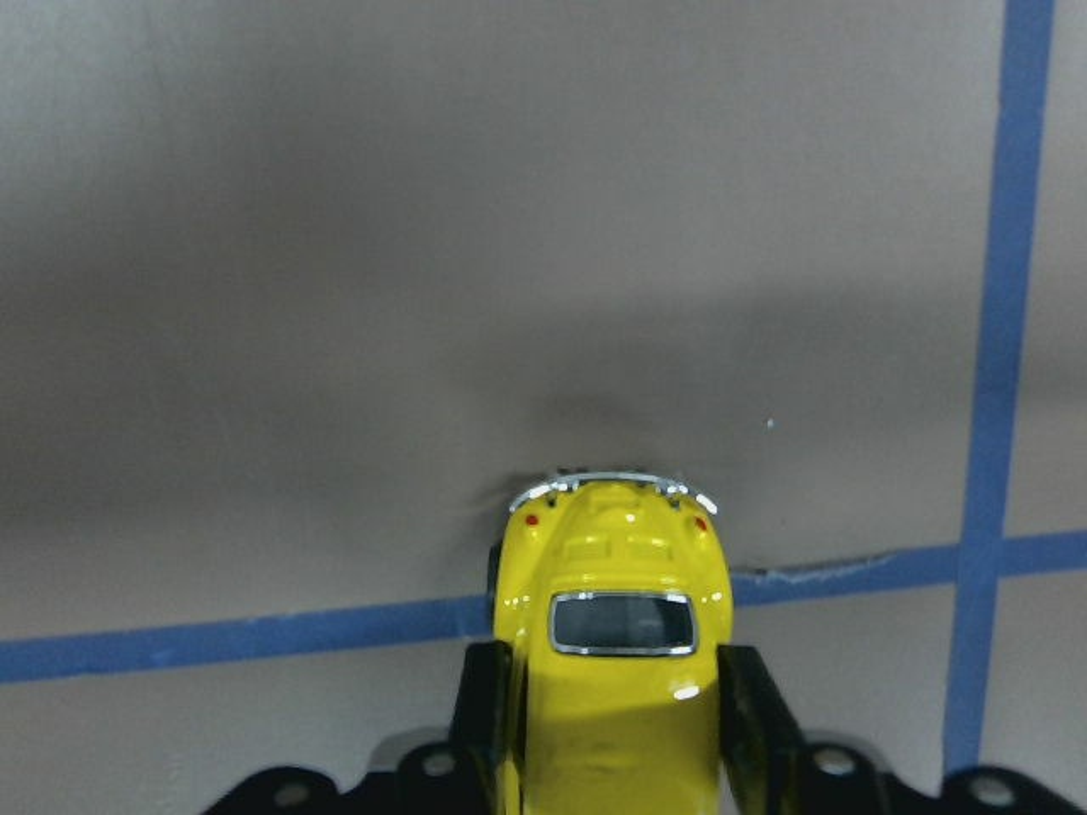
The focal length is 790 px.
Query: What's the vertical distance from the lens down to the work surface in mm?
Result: It's 158 mm up.
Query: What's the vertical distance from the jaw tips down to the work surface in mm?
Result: I'd estimate 21 mm.
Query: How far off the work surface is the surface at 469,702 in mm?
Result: Its height is 51 mm.
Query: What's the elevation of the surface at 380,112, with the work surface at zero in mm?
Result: It's 0 mm up.
